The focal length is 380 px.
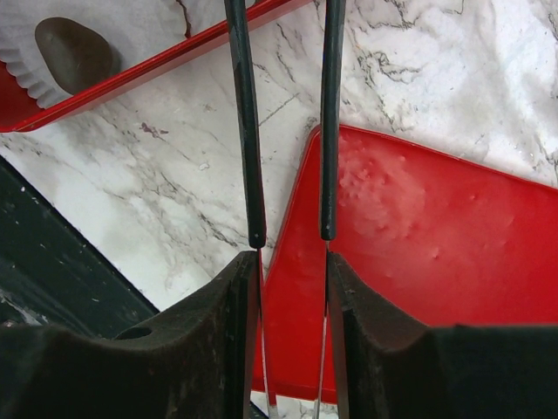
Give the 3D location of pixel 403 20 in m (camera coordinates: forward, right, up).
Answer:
(0.194, 0.066, 0.099)

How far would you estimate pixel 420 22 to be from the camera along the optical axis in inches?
7.67

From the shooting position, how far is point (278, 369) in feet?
0.918

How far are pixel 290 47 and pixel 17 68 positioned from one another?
0.130 meters

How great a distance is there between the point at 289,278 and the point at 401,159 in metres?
0.103

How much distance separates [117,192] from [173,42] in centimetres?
9.1

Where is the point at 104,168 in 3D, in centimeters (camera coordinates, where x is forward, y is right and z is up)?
(22.0, -9.8, 2.3)

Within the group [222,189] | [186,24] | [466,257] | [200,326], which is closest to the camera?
[200,326]

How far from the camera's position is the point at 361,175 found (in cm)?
22.4

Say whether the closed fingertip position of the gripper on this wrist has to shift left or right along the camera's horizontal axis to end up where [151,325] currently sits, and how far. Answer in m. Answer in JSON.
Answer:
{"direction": "left", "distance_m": 0.032}

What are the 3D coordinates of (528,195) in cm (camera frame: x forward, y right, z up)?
(23.4, 16.3, 0.9)

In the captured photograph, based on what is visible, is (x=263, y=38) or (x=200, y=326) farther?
(x=263, y=38)

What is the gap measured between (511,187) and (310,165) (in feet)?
0.431

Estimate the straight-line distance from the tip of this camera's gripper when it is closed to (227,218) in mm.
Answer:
94

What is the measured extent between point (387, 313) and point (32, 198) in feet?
0.724

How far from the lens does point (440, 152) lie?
22.2 centimetres

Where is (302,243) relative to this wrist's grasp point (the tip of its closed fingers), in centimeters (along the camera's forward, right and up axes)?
(9.1, 1.0, -0.2)

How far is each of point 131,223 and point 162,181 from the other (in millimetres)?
34

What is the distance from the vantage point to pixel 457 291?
0.260 m

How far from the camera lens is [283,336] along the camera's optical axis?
26.8 cm

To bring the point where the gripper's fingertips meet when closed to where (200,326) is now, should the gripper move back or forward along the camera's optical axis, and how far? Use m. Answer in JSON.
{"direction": "back", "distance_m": 0.073}

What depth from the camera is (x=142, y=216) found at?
0.232 metres

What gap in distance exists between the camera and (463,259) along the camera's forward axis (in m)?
0.250

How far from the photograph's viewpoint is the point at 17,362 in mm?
33

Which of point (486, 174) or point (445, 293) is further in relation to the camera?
point (445, 293)

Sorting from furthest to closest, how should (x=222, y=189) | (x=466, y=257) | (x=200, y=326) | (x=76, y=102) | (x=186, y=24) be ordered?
1. (x=466, y=257)
2. (x=222, y=189)
3. (x=186, y=24)
4. (x=76, y=102)
5. (x=200, y=326)

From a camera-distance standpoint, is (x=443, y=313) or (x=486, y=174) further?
(x=443, y=313)
